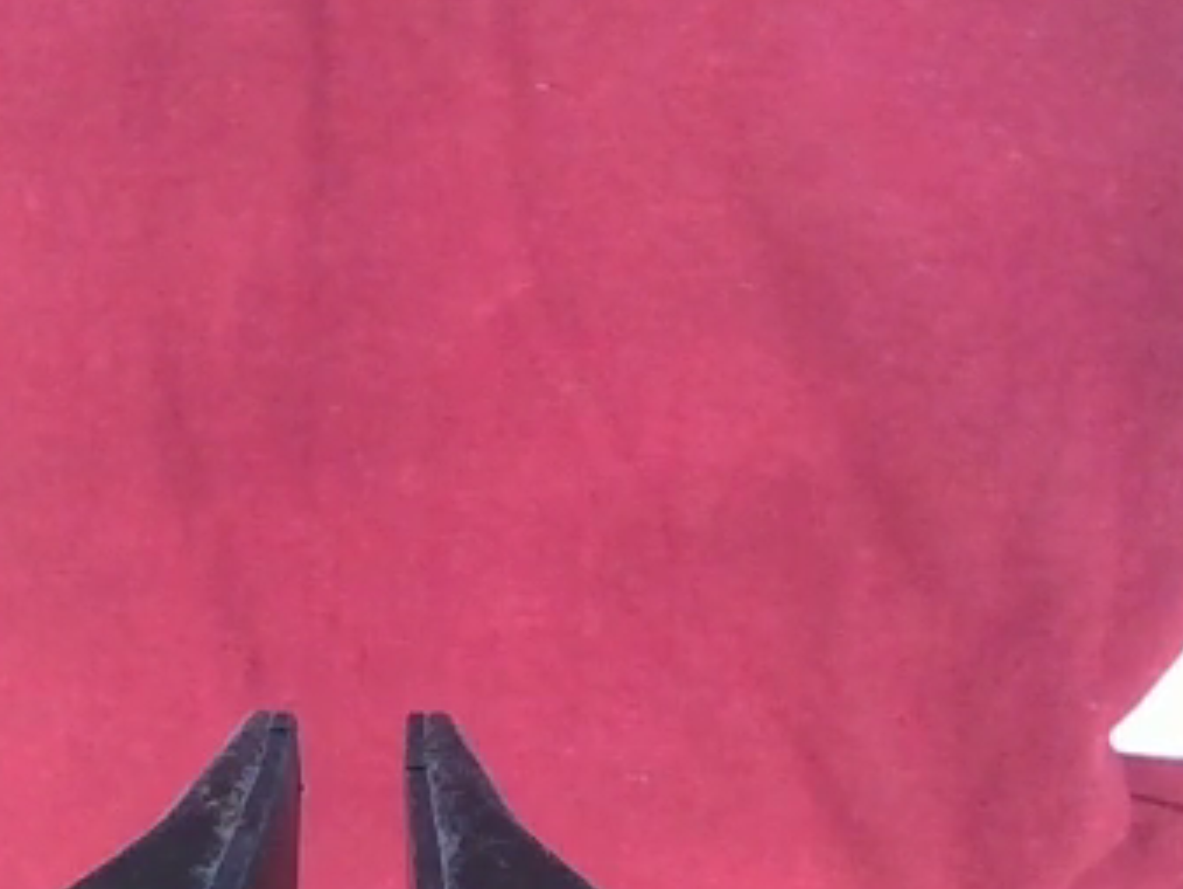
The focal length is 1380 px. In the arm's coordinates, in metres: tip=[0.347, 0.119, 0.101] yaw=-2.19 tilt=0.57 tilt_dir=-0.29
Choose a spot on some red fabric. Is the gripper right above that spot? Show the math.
Red fabric: at (12, 250)
Spot straight below the gripper: (472, 516)
Error right in the picture ≈ -0.077 m
Error up in the picture ≈ 0.044 m
Picture right, in the arm's axes = (cos(yaw), sin(yaw)) = (cos(-2.19), sin(-2.19)) = (-0.580, -0.814)
Picture up, in the arm's axes = (-sin(yaw), cos(yaw)) = (0.814, -0.580)
Move = error right * picture right + error up * picture up = -0.077 * (-0.580, -0.814) + 0.044 * (0.814, -0.580) = (0.080, 0.037) m
Goal = tip + move = (0.347, 0.119) + (0.080, 0.037) = (0.427, 0.156) m
Distance to move = sqrt(0.080^2 + 0.037^2) = 0.088 m
Lined up (within 0.02 m)? 0.088 >= 0.02, so no
